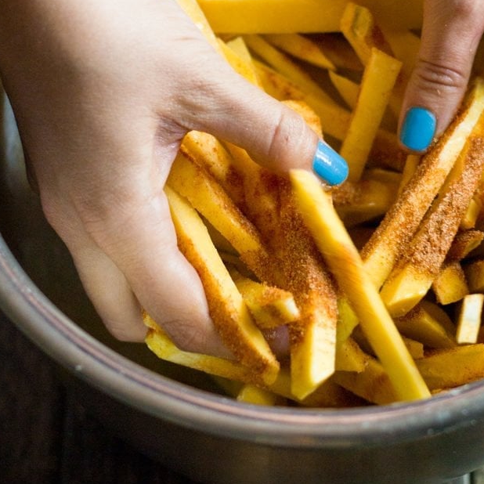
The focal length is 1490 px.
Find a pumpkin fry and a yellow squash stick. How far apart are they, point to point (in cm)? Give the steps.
Pumpkin fry: pixel (355, 285), depth ~ 50.5 cm
Yellow squash stick: pixel (458, 189), depth ~ 54.0 cm
Offset across the image ~ 4.9 cm
Depth offset = 54.0 - 50.5 = 3.5 cm
Distance = sqrt(offset across the image**2 + depth offset**2) = sqrt(4.9**2 + 3.5**2) = 6.0 cm
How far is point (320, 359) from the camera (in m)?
0.492
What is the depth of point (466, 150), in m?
0.552
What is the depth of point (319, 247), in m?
0.518
